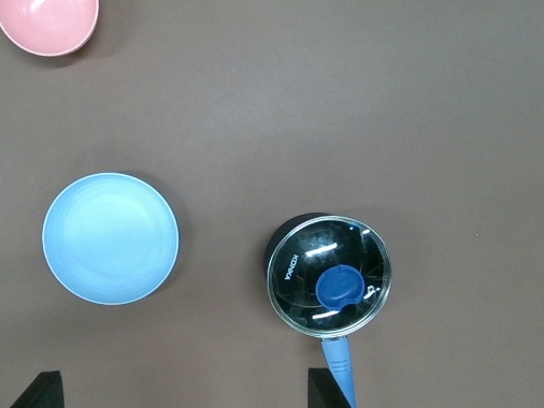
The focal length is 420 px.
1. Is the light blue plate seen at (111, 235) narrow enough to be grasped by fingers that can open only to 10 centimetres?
no
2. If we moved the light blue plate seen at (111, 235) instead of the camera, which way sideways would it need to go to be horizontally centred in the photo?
right
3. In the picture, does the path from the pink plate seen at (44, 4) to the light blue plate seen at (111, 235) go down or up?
down
